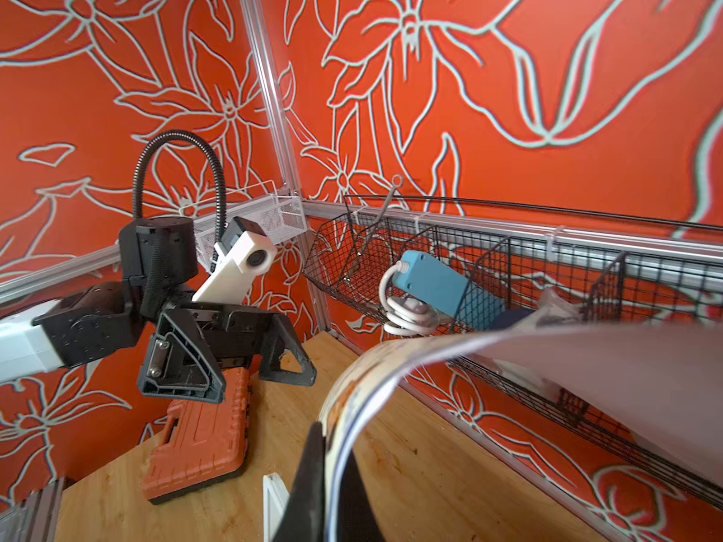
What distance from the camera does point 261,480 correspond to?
1.905ft

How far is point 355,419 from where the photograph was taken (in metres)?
0.077

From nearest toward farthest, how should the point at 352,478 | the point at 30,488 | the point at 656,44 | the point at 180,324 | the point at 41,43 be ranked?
the point at 352,478 → the point at 180,324 → the point at 656,44 → the point at 41,43 → the point at 30,488

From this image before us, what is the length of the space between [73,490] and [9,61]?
2.625ft

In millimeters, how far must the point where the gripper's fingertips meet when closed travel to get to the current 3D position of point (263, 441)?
672

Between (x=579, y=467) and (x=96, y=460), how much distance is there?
988 millimetres

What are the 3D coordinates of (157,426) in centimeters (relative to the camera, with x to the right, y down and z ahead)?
(-54.0, 38.0, 74.8)

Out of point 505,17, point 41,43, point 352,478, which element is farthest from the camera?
point 41,43

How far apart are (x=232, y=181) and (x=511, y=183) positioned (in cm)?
63.1

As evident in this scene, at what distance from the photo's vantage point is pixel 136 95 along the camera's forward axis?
0.576 meters

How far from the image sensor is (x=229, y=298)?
0.972 feet

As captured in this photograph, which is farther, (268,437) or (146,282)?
(268,437)

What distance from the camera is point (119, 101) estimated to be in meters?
0.561

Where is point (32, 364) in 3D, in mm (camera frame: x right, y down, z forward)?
(-339, 91, 277)

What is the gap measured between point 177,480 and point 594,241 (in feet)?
2.450

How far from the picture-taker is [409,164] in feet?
1.693

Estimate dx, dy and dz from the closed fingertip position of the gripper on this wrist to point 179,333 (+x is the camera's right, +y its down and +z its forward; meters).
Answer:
(-0.142, -0.001, 0.142)

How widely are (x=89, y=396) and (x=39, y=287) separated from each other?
0.858 feet

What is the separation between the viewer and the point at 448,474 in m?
0.562

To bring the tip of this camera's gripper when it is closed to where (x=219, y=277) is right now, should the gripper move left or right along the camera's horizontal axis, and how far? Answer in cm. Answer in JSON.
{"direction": "left", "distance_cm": 13.2}

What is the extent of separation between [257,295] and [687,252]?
2.686 feet

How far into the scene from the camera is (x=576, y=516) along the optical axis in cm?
49.4

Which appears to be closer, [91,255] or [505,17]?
[505,17]

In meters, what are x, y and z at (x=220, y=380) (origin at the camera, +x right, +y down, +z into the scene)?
(-0.109, 0.078, 0.223)

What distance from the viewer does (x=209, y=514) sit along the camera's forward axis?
53.6 centimetres

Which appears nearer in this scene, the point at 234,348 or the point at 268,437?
the point at 234,348

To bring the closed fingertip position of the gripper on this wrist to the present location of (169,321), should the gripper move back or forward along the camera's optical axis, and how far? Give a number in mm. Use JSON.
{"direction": "forward", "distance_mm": 139}
